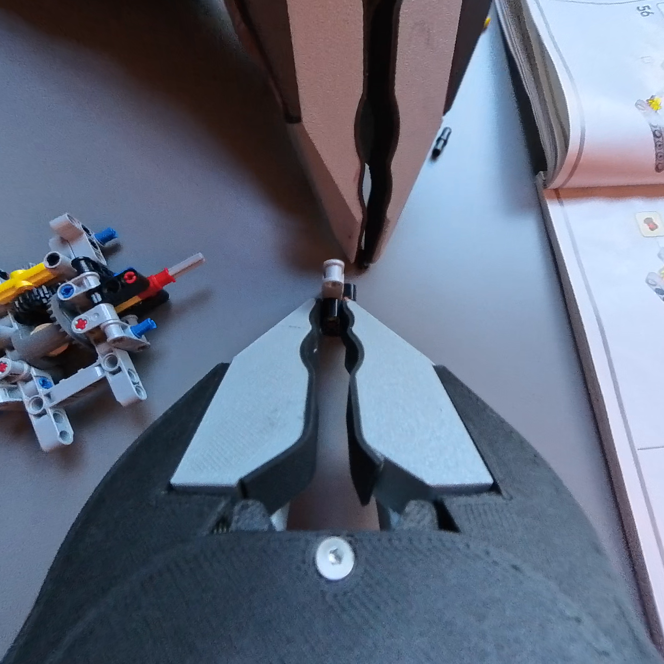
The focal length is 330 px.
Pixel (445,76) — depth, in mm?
Pixel (445,76) sits about 123 mm away.
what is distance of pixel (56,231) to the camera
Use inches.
That's 5.5 in.
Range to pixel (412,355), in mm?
Roughly 100 mm from the viewpoint.
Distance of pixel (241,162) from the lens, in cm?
Its depth is about 17.7 cm.
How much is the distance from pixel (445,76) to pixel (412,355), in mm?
Around 106 mm.
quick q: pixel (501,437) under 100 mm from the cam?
Yep.
